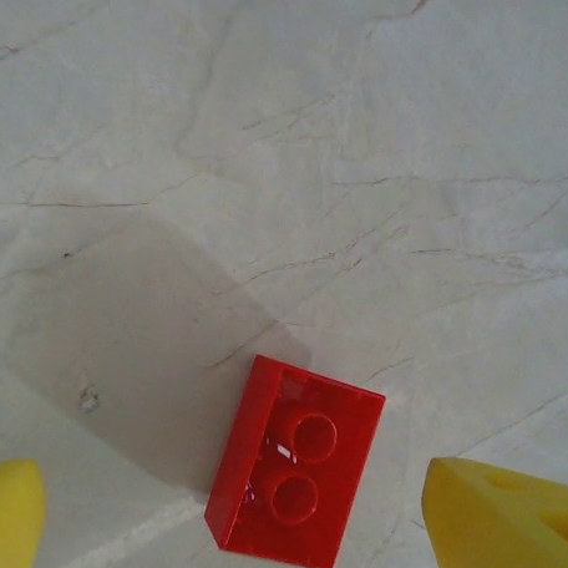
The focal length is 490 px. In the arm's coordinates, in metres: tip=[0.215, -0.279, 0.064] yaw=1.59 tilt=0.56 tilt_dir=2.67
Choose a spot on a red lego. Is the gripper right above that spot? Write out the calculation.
Red lego: pixel (297, 478)
Spot straight below the gripper: (185, 432)
Gap right in the picture ≈ 0.025 m
Gap up in the picture ≈ -0.009 m
Picture right, in the arm's axes = (cos(yaw), sin(yaw)) = (cos(1.59), sin(1.59)) = (-0.019, 1.000)
Picture up, in the arm's axes = (-sin(yaw), cos(yaw)) = (-1.000, -0.019)
Move = gap right × picture right + gap up × picture up = 0.025 × (-0.019, 1.000) + (-0.009) × (-1.000, -0.019) = (0.009, 0.025) m
Goal = tip + move = (0.215, -0.279) + (0.009, 0.025) = (0.224, -0.254) m
Distance to move = √(0.009² + 0.025²) = 0.027 m
Lined up (within 0.02 m)? 0.027 ≥ 0.02, so no
